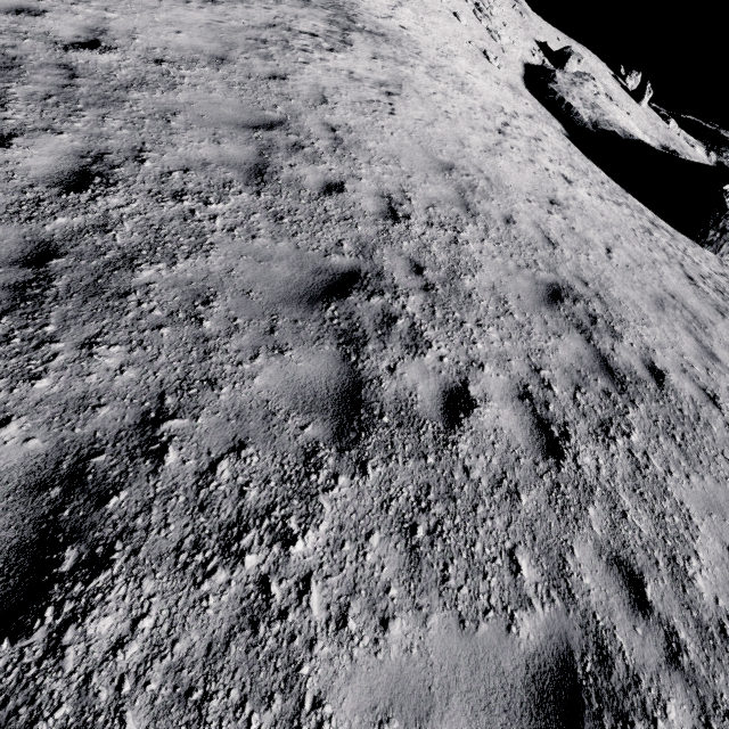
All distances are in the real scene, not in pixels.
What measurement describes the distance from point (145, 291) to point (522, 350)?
4.32 meters

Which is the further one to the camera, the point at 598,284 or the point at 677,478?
the point at 598,284

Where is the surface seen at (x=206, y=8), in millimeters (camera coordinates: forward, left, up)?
(8555, 3703, 8354)

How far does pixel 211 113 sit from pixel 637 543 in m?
8.09

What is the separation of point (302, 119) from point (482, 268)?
4.59m

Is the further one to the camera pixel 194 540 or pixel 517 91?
pixel 517 91

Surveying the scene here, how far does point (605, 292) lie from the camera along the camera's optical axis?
7.30m

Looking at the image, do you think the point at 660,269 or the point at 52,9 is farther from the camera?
the point at 660,269

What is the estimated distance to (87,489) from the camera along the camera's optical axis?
7.21 ft

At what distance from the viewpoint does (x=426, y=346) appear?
409cm

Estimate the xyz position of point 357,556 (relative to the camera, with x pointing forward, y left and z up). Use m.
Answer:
(2.43, 0.05, -1.28)

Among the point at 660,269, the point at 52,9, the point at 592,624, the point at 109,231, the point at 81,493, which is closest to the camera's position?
the point at 81,493

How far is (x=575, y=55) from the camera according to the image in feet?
125

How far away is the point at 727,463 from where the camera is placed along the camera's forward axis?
4703mm

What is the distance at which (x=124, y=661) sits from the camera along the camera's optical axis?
5.82 ft

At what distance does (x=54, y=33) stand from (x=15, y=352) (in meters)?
6.66

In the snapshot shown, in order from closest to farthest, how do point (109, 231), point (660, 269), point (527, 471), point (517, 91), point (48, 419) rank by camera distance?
1. point (48, 419)
2. point (527, 471)
3. point (109, 231)
4. point (660, 269)
5. point (517, 91)

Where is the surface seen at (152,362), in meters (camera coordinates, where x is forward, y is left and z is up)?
(2.89, 1.69, 0.01)

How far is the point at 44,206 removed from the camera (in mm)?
3684

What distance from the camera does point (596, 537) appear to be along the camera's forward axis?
3.17 meters

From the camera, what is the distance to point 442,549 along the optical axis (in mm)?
2648

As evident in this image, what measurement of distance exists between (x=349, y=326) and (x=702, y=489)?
4.41 m

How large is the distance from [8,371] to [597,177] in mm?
28476
